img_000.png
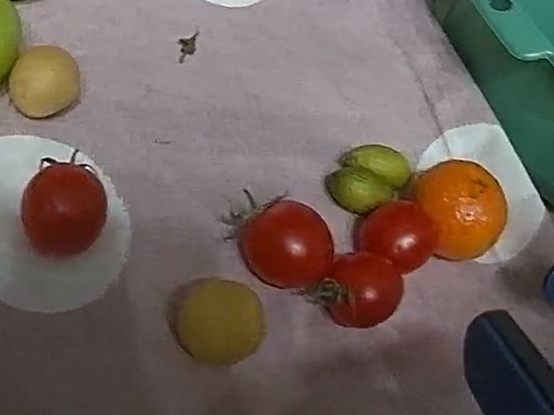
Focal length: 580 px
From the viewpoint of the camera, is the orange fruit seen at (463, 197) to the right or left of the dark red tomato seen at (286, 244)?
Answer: right
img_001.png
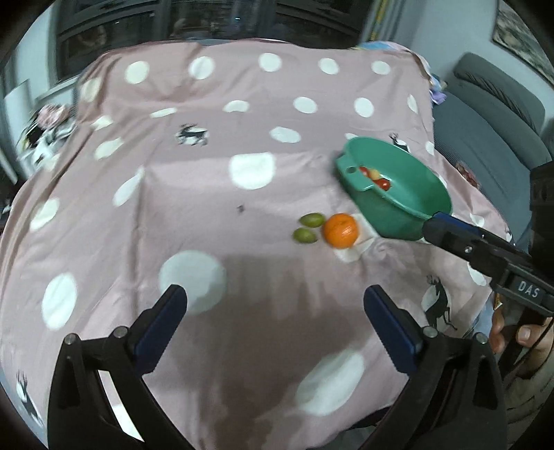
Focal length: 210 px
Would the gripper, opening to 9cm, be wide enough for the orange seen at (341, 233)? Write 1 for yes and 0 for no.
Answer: 1
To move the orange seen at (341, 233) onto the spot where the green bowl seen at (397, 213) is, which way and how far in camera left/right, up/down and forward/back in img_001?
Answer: 7.7cm right, then 2.5cm up, then 0.1cm back
